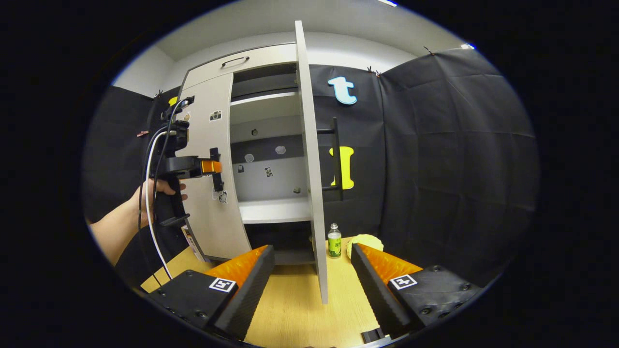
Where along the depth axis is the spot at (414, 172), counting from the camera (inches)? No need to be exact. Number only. 32
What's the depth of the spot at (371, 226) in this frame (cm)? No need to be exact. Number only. 106
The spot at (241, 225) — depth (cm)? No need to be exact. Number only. 45
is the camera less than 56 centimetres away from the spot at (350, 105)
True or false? false
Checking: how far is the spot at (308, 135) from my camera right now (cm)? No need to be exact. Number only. 20
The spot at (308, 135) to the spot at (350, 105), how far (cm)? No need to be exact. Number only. 92
